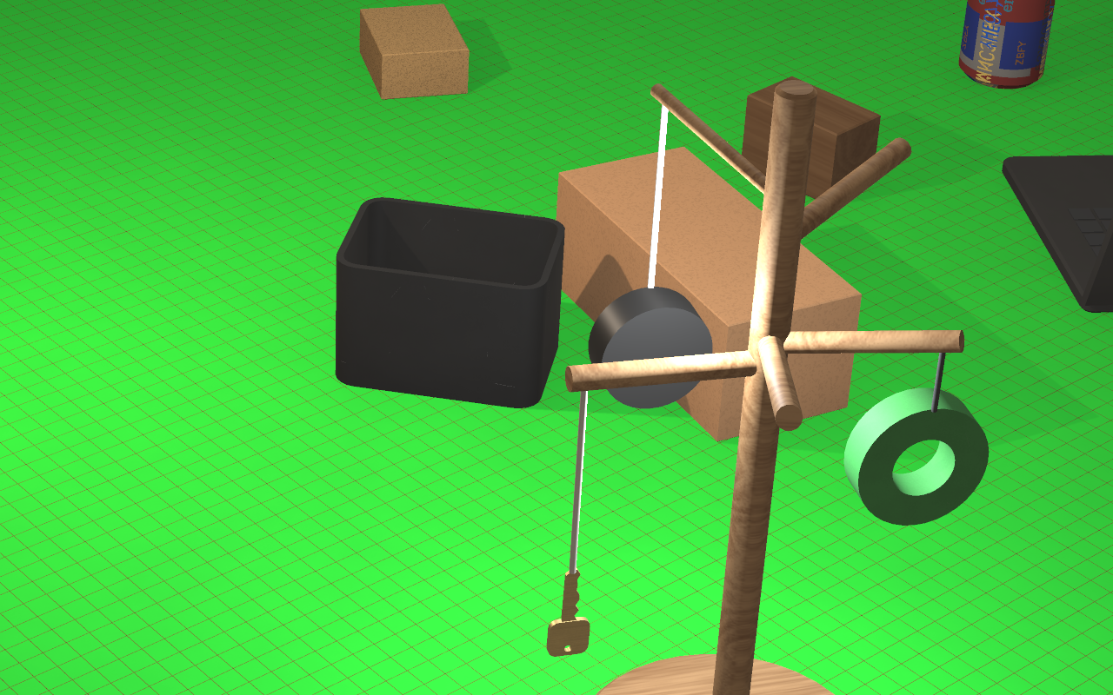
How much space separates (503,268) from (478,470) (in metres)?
0.173

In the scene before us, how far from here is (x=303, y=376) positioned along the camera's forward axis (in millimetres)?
1700

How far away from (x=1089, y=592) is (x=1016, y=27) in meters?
0.674

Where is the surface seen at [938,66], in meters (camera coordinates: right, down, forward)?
(0.312, -0.229, 2.151)

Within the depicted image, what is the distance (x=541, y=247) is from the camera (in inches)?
67.80

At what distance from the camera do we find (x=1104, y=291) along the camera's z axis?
5.917ft

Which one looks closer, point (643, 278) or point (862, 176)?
point (862, 176)

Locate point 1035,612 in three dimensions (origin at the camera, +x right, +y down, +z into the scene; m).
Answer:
(0.276, 0.153, 1.523)

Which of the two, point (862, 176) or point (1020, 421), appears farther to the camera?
point (1020, 421)

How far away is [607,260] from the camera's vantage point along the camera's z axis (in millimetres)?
1739

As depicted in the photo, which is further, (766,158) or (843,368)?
(766,158)

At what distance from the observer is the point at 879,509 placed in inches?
49.94

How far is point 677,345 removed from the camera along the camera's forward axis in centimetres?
132.9

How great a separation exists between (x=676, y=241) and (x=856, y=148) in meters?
0.281

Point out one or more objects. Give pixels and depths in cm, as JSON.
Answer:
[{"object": "bin", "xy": [449, 314], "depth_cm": 165.3}, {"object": "key", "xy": [569, 624], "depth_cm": 131.3}]

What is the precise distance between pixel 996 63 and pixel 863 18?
0.525ft

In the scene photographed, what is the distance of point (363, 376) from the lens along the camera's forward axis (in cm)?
168.8

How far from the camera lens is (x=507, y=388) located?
5.492ft
